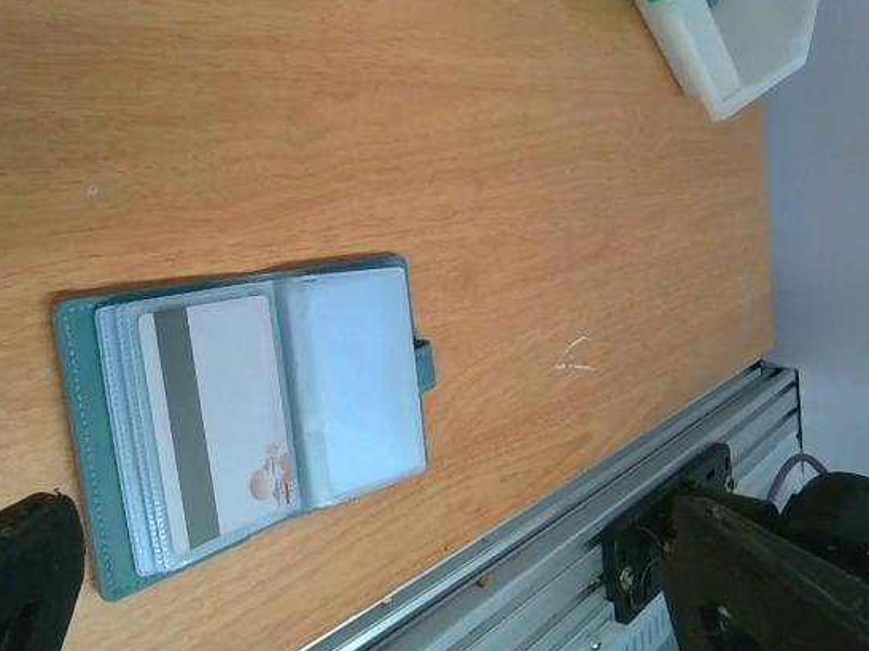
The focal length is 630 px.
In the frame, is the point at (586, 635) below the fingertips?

yes

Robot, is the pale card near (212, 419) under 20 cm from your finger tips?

yes

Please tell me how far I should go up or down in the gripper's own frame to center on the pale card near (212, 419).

down: 6.2 cm

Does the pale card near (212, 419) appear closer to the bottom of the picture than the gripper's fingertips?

no

